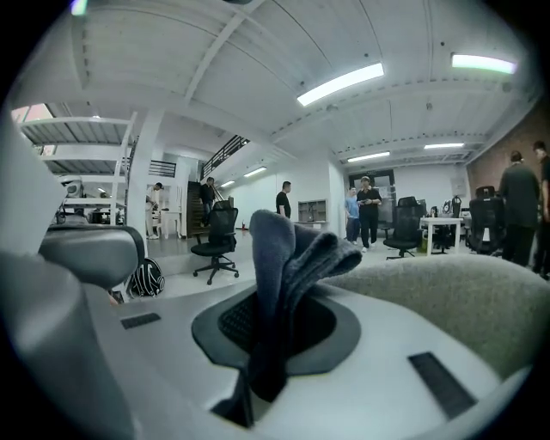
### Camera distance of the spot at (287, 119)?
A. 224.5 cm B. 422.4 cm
A

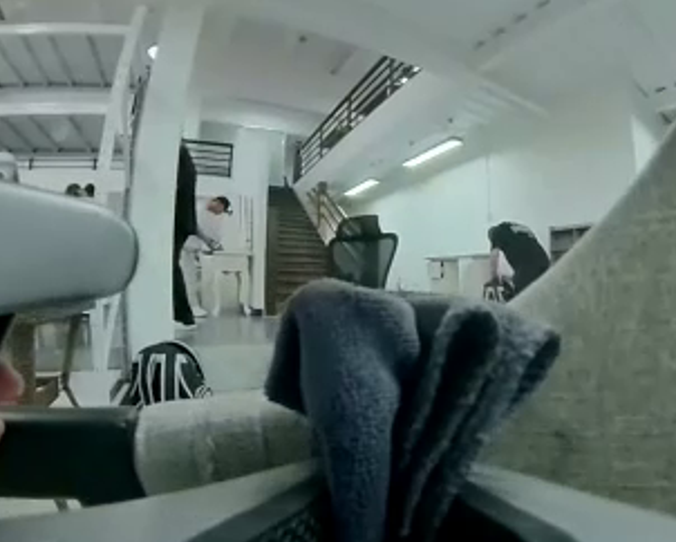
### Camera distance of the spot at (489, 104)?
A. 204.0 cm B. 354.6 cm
B

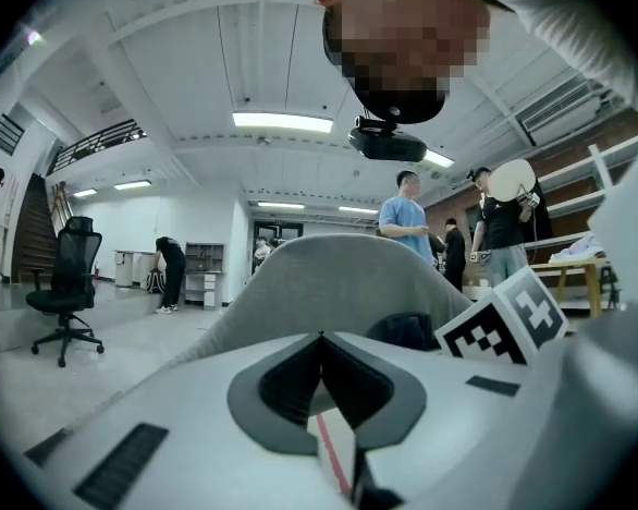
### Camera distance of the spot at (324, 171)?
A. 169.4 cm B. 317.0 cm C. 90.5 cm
B

